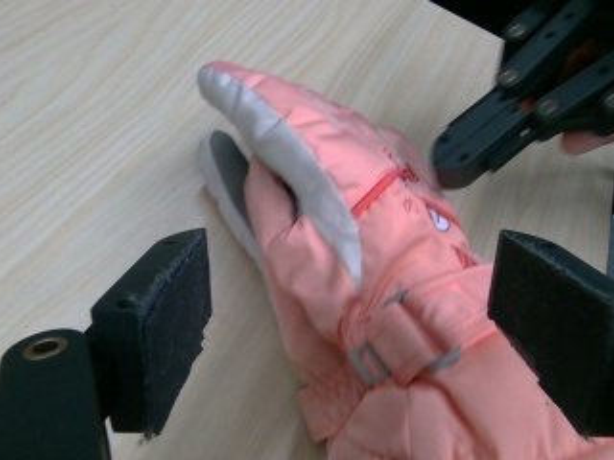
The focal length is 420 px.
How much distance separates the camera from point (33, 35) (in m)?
0.275

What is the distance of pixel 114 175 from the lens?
9.25 inches

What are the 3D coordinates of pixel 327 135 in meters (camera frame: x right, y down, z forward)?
(0.008, -0.035, 0.155)

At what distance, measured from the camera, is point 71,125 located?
246mm

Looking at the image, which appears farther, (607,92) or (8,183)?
(8,183)

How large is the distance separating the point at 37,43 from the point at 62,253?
159 millimetres

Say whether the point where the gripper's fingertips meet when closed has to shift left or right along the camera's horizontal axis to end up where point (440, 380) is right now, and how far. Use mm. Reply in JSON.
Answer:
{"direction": "right", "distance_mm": 29}

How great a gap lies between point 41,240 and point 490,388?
20.9 cm

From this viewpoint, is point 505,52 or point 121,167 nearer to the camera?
point 505,52

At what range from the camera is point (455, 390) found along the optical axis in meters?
0.125

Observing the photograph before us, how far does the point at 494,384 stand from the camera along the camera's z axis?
0.125 metres

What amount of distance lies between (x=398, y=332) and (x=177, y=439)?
0.361ft

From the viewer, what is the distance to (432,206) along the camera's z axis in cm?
15.5

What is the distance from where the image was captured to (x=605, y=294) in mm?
66

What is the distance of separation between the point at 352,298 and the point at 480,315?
0.137ft

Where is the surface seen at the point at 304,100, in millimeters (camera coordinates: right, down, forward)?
(-1, -51, 165)

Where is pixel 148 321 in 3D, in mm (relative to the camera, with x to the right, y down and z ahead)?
(-25, 15, 67)

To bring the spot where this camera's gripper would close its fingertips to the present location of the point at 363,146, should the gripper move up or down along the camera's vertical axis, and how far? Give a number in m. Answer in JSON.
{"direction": "up", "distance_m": 0.039}

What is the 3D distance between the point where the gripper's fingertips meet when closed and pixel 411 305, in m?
0.034

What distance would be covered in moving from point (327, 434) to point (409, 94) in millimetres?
254

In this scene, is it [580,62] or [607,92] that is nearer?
[607,92]

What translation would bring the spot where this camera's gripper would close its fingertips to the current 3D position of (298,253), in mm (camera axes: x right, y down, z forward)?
(-15, 1, 39)

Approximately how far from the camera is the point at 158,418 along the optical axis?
7.3 centimetres

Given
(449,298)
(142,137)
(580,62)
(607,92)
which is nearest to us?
(449,298)

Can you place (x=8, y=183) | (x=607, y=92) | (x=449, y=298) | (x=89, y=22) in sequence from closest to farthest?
(x=449, y=298), (x=607, y=92), (x=8, y=183), (x=89, y=22)

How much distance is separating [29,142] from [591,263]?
1.168ft

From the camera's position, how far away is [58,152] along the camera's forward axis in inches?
9.25
